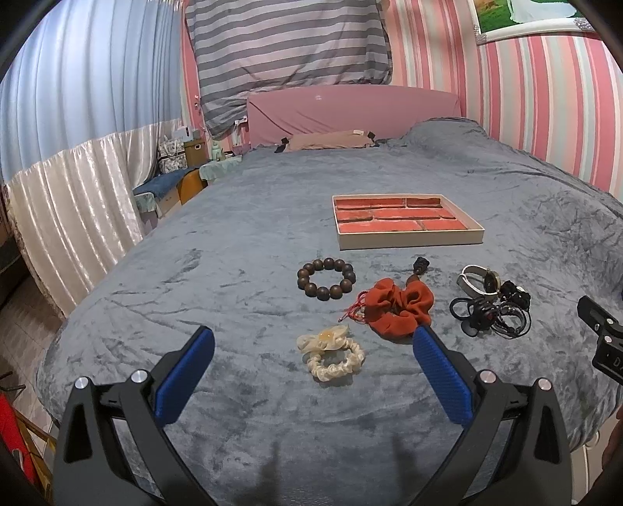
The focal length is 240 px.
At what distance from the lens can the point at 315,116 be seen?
72.05 inches

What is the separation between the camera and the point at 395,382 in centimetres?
22.3

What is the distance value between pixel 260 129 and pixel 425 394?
7.245ft

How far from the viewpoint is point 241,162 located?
4.836ft

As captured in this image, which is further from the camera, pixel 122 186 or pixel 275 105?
pixel 275 105

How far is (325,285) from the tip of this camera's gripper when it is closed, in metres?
0.255

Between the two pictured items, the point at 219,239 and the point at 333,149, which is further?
the point at 333,149

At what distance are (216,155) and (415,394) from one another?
2.363 m

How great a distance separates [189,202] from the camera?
2.965 feet

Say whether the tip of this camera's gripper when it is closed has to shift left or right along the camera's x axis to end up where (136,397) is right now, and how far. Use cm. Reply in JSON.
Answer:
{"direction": "left", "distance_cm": 5.8}

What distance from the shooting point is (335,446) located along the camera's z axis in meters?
0.171

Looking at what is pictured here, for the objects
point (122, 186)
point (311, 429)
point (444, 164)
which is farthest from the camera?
point (122, 186)

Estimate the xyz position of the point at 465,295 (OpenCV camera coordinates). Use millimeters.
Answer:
(248, 65, 327)

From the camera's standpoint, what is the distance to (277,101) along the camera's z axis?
178.8cm

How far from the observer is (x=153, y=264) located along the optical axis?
1.570 ft

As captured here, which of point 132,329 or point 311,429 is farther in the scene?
point 132,329

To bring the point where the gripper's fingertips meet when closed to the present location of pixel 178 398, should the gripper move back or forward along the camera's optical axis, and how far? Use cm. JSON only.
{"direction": "back", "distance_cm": 6.3}

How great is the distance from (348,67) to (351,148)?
35.91 inches

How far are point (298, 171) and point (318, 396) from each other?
3.290 feet

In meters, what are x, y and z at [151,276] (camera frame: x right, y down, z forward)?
(-0.351, 0.046, 0.438)

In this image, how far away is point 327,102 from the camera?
5.814 feet

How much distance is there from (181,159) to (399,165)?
184.8 centimetres

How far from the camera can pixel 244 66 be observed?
1.569 metres

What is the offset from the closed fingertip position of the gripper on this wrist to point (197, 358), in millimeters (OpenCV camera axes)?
(-50, 10, -42)

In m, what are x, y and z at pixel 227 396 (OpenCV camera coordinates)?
(-0.096, 0.159, 0.225)

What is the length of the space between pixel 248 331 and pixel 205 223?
44.6 cm

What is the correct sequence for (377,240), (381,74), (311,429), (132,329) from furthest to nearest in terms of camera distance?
(381,74)
(377,240)
(132,329)
(311,429)
